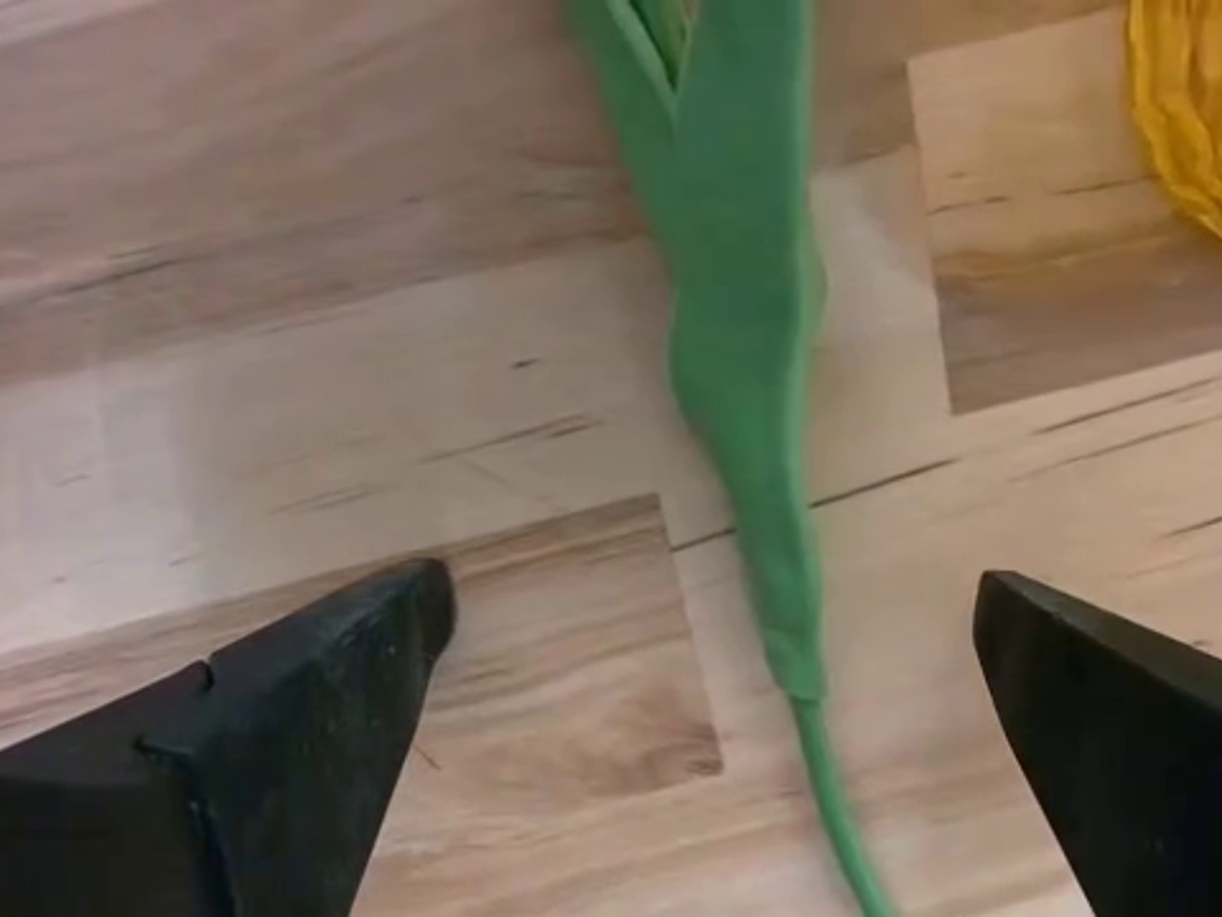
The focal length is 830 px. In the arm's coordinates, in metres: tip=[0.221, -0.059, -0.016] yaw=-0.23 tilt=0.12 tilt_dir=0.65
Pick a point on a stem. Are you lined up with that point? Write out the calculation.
Stem: pixel (782, 582)
Spot straight below the gripper: (718, 609)
Offset right in the picture ≈ 0.006 m
Offset up in the picture ≈ 0.009 m
Picture right, in the arm's axes = (cos(yaw), sin(yaw)) = (cos(-0.23), sin(-0.23)) = (0.974, -0.228)
Picture up, in the arm's axes = (-sin(yaw), cos(yaw)) = (0.228, 0.974)
Move = offset right × picture right + offset up × picture up = 0.006 × (0.974, -0.228) + 0.009 × (0.228, 0.974) = (0.008, 0.007) m
Goal = tip + move = (0.221, -0.059) + (0.008, 0.007) = (0.229, -0.052) m
Length of the move = √(0.008² + 0.007²) = 0.011 m
Lined up (within 0.02 m)? 0.011 < 0.02, so yes
